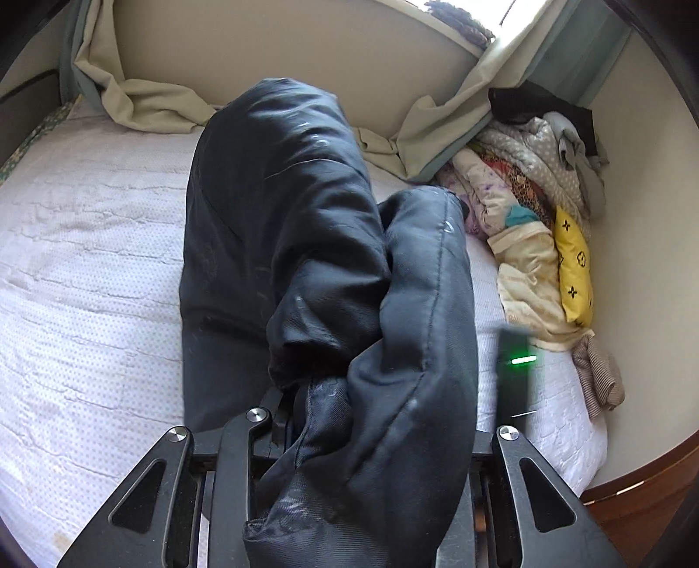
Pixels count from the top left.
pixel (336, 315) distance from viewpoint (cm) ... 8.7
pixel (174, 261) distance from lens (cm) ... 28.7
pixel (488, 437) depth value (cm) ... 6.9
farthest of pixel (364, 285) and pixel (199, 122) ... pixel (199, 122)
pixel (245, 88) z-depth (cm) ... 59.5
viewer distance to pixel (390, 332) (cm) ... 7.6
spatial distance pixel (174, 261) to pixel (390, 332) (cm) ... 31.0
